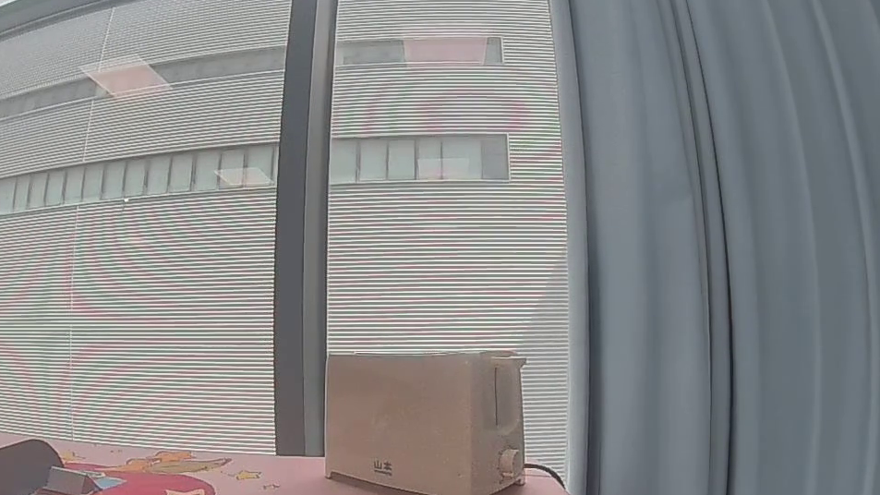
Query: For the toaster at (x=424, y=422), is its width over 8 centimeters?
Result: Yes.
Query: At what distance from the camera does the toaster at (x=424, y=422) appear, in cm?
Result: 49.9 centimeters.
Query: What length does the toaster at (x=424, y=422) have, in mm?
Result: 238 millimeters.
